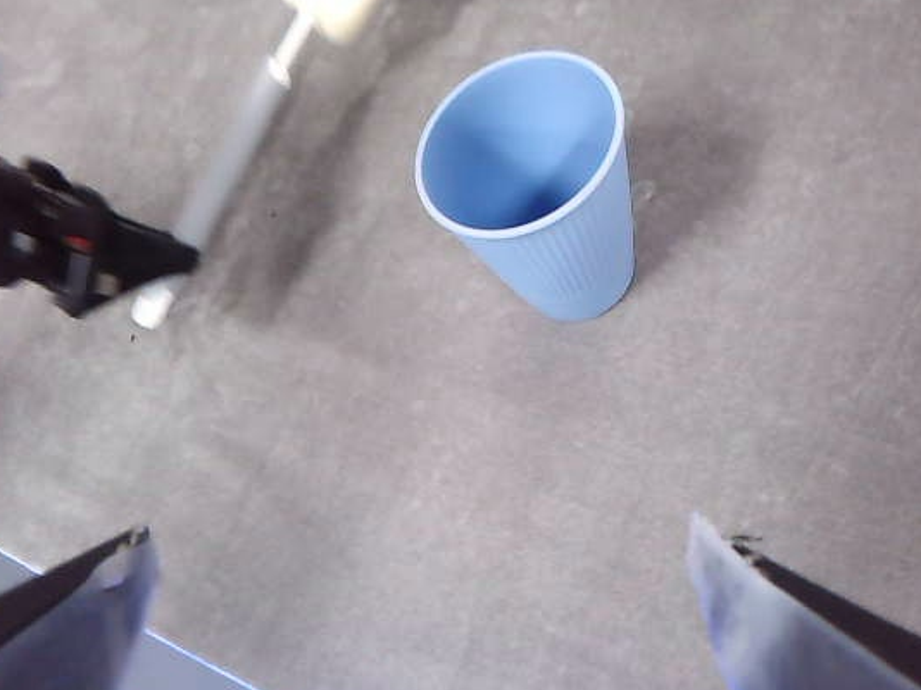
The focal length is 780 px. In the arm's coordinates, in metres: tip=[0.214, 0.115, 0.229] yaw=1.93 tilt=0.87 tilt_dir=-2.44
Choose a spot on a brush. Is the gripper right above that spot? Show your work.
Brush: pixel (237, 152)
Where the gripper would land: (623, 674)
Offset right in the picture ≈ -0.221 m
Offset up in the picture ≈ 0.332 m
Picture right, in the arm's axes = (cos(yaw), sin(yaw)) = (cos(1.93), sin(1.93)) = (-0.352, 0.936)
Picture up, in the arm's axes = (-sin(yaw), cos(yaw)) = (-0.936, -0.352)
Move = offset right × picture right + offset up × picture up = -0.221 × (-0.352, 0.936) + 0.332 × (-0.936, -0.352) = (-0.233, -0.324) m
Target = tip + move = (0.214, 0.115) + (-0.233, -0.324) = (-0.019, -0.209) m
Distance to move = √((-0.233)² + (-0.324)²) = 0.399 m
Lined up (within 0.02 m)? 0.399 ≥ 0.02, so no
